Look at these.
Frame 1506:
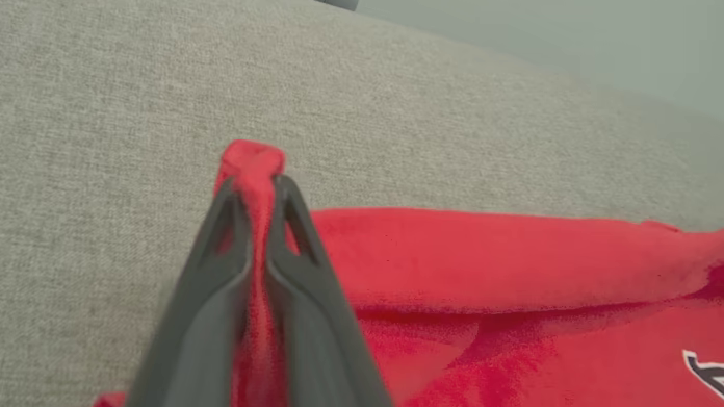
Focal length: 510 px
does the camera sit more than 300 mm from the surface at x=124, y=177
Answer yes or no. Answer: No
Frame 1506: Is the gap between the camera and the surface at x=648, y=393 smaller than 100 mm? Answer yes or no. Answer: No
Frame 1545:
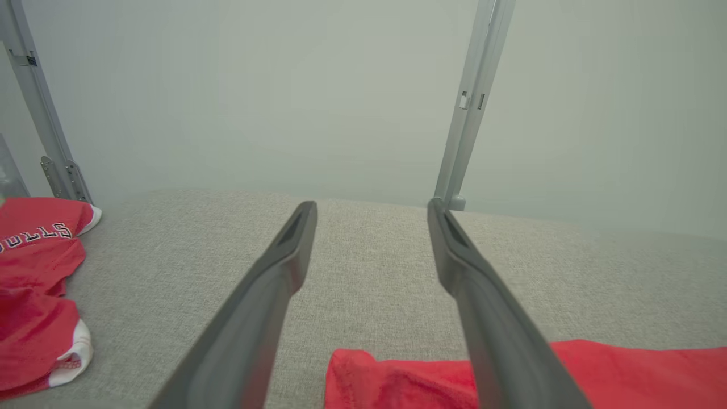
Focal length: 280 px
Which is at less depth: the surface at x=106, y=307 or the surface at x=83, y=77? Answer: surface at x=106, y=307
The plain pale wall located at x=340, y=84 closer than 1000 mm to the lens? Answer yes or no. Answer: Yes
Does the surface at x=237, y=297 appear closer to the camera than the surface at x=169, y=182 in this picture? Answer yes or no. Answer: Yes
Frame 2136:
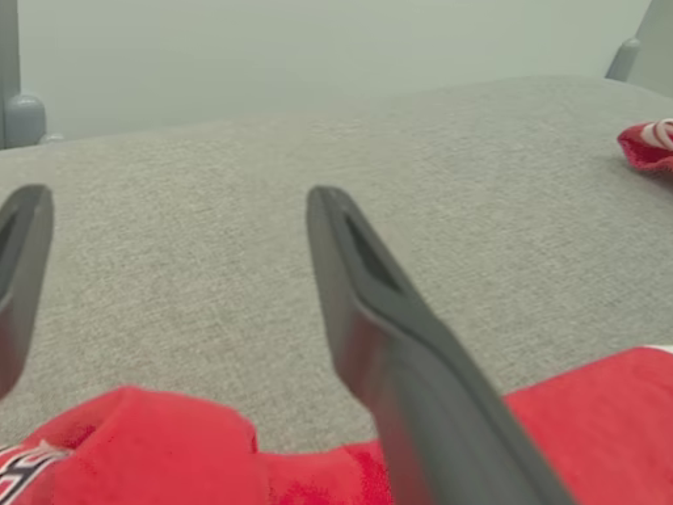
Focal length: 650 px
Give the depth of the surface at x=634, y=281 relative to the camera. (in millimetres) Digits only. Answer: 317
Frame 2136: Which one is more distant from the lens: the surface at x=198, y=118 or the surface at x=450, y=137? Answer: surface at x=198, y=118
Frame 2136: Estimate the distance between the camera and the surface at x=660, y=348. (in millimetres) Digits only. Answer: 259
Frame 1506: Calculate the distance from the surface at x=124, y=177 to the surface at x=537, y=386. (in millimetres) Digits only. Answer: 151
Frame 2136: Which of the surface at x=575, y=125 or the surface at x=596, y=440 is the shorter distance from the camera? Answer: surface at x=596, y=440
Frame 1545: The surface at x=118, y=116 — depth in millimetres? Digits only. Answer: 648
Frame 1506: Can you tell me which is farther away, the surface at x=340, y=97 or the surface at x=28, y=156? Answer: surface at x=340, y=97
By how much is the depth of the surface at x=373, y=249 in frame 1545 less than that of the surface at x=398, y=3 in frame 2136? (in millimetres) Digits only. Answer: 489
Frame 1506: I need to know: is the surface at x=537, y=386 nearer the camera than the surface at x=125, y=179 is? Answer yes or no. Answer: No
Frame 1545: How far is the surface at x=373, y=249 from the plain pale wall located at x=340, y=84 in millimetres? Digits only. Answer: 428
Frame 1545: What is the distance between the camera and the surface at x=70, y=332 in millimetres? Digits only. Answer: 180
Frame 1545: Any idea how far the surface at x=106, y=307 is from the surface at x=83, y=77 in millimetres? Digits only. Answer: 689
